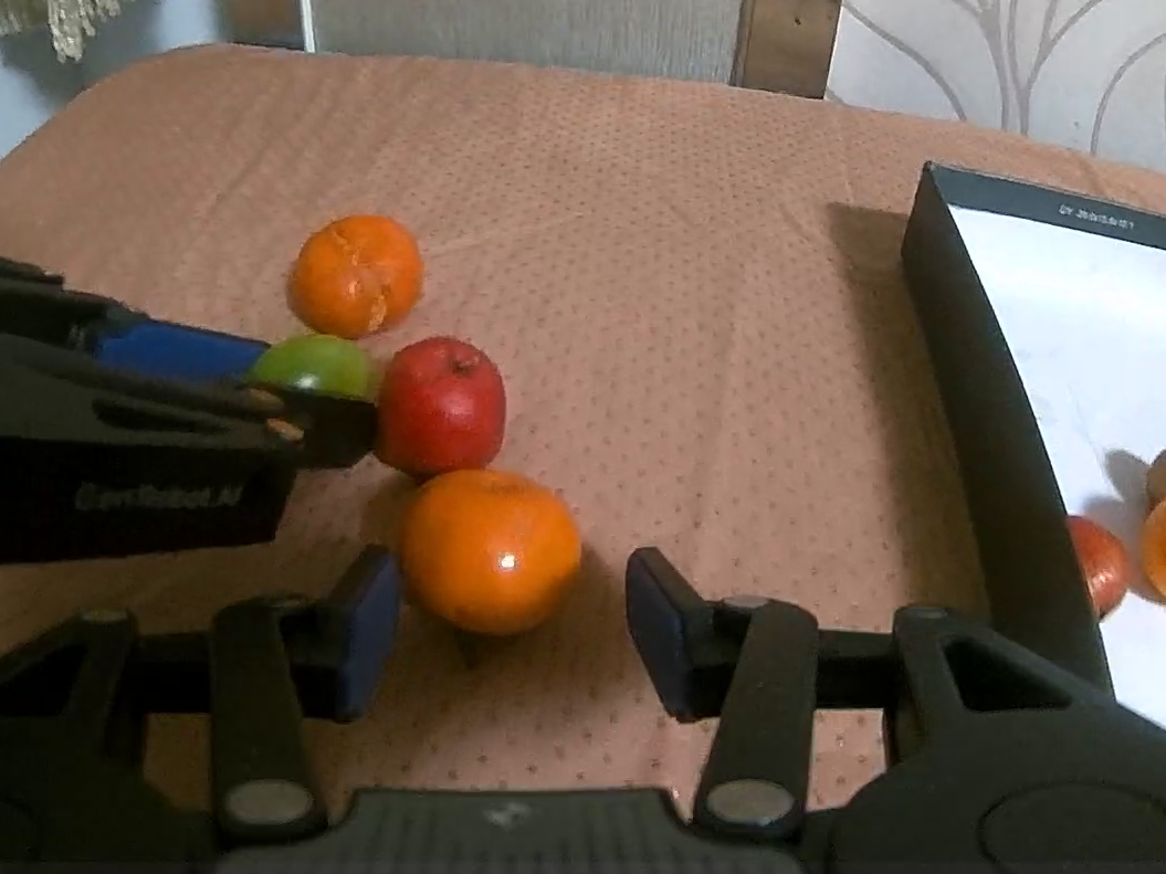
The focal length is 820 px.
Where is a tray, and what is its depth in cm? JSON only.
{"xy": [1096, 337], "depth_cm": 25.5}
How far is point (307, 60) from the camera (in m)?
0.43
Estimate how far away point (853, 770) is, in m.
0.15
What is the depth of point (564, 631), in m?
0.18
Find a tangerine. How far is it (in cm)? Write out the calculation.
Location: (489, 541)
Edge pixels: (408, 510), (567, 590)
Span in the image = √((567 − 408)² + (590 − 510)²) = 178 px
Real span ≈ 3.6 cm
Depth = focal length × real span / span in the image = 820 × 3.6 / 178 = 16.6 cm
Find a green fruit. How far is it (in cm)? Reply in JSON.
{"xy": [311, 361], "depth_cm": 20.8}
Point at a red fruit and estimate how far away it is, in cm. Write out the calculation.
Location: (440, 407)
Edge pixels: (378, 404), (505, 410)
Span in the image = √((505 − 378)² + (410 − 404)²) = 127 px
Real span ≈ 3.1 cm
Depth = focal length × real span / span in the image = 820 × 3.1 / 127 = 20.0 cm
